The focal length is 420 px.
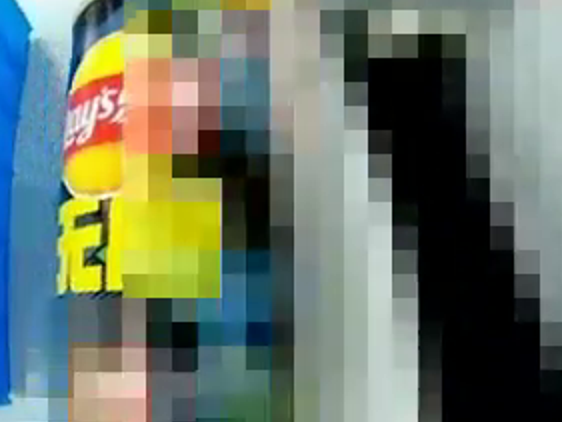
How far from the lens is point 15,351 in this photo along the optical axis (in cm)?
14.4

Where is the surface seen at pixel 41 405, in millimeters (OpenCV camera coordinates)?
(-94, 79, 137)

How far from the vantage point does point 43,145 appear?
181 mm

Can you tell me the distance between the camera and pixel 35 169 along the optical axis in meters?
0.176

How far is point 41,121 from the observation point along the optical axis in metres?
0.186

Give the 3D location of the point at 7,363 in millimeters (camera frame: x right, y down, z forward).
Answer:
(-111, 62, 139)

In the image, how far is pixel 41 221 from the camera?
0.546 feet

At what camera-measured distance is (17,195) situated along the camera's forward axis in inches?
6.71

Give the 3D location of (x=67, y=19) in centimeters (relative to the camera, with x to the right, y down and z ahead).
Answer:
(-12.2, -12.3, 21.5)

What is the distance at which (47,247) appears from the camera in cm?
16.2

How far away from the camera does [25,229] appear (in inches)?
6.47

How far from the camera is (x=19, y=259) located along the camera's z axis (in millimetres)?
159
